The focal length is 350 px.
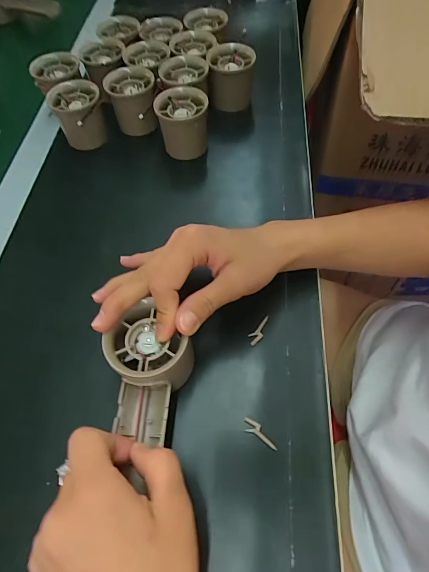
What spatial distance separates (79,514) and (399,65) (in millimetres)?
535

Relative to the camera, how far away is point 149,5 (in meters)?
0.63

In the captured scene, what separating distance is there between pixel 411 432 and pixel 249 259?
226 mm

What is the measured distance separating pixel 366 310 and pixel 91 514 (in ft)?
1.37

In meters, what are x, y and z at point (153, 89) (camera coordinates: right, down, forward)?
(-0.068, -0.219, 0.397)

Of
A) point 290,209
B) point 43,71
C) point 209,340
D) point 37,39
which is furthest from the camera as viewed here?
point 37,39

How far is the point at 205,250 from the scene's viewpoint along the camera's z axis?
0.24m

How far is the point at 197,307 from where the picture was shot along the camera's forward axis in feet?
0.77

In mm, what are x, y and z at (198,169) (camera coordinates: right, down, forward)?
(-18, -132, 401)

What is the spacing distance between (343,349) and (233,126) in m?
0.32

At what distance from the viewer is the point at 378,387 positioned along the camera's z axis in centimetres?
37.4

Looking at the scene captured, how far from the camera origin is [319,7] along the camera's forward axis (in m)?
0.64

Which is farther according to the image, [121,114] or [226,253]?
[121,114]

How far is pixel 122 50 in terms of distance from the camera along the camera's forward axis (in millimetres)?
432

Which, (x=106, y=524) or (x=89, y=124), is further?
(x=89, y=124)

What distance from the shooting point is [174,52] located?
431 millimetres

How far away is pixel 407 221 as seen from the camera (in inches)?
11.44

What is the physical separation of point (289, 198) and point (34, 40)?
1.937 ft

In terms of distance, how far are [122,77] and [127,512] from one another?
42.6 cm

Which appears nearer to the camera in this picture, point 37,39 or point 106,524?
point 106,524

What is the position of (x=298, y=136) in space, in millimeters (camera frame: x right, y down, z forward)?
(99, -176, 415)

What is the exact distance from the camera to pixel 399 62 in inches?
16.57

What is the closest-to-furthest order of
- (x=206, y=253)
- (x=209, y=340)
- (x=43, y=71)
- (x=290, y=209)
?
(x=206, y=253) < (x=209, y=340) < (x=290, y=209) < (x=43, y=71)
